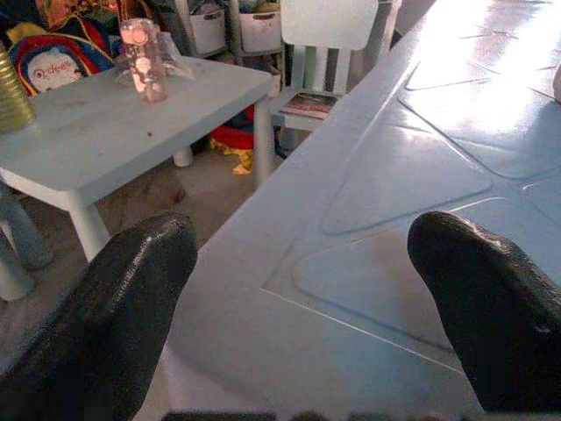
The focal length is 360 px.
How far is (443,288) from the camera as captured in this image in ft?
0.288

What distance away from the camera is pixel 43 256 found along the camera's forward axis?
101.6 cm

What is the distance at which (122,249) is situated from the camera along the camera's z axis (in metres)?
0.071

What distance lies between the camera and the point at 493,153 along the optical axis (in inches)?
6.50

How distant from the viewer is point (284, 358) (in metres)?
0.089

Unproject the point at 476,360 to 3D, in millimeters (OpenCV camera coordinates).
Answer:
(41, 32, 75)

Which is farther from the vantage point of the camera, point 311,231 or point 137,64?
point 137,64

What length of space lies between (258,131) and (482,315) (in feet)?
3.622

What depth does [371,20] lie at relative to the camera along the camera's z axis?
118.7 cm

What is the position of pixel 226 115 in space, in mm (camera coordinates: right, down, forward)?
(-139, -235, 886)

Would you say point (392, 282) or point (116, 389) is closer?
point (116, 389)

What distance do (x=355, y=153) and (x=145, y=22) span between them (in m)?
0.846

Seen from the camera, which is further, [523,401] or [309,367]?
[309,367]

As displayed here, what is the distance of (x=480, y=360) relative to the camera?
74mm

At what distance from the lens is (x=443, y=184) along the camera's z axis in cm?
14.6

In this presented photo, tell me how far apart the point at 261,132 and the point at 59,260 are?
2.368 ft

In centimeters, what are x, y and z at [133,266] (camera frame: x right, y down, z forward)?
(-2.8, 1.1, 6.8)

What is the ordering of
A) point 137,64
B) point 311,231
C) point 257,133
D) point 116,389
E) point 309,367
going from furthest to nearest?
1. point 257,133
2. point 137,64
3. point 311,231
4. point 309,367
5. point 116,389

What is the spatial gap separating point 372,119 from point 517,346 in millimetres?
154

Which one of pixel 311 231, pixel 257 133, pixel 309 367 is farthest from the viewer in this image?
pixel 257 133

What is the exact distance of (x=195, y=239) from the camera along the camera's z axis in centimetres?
9.7

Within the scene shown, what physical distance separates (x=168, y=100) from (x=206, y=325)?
913 millimetres

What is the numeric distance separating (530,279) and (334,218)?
71mm
